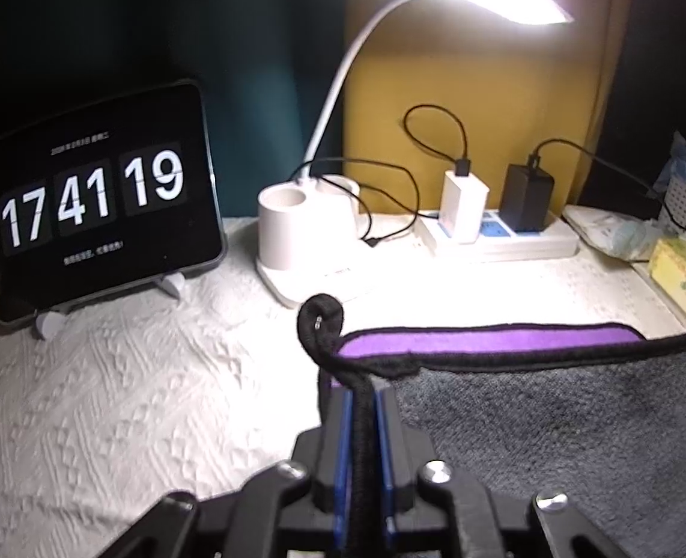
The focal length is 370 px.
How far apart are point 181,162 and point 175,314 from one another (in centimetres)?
13.6

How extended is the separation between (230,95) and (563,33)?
1.083 feet

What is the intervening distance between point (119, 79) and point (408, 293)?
1.179 feet

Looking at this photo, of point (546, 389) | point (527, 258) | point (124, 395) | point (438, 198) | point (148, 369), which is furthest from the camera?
point (438, 198)

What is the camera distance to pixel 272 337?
0.875 feet

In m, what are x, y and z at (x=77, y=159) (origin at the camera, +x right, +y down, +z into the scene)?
(-0.243, -0.114, 0.260)

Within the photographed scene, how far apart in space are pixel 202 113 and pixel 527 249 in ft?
1.16

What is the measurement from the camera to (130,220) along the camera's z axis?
0.945 ft

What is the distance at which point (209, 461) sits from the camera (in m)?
0.18

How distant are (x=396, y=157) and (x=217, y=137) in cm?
18.4

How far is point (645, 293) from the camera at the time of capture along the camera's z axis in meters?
0.32

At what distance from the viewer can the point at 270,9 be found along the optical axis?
0.860ft

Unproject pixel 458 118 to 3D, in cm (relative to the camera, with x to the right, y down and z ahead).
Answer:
(11.5, -16.5, 33.7)

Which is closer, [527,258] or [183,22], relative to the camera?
[183,22]

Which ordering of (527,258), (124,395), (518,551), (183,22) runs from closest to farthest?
(518,551) < (124,395) < (183,22) < (527,258)

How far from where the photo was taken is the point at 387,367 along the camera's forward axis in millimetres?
138

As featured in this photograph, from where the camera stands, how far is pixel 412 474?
7.3cm

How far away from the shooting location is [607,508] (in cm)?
9.5

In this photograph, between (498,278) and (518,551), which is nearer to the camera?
(518,551)

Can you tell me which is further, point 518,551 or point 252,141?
point 252,141

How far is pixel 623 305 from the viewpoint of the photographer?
1.000ft

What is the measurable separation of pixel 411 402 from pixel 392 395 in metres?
0.02

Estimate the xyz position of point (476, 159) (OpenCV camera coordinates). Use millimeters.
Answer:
(142, -132, 365)
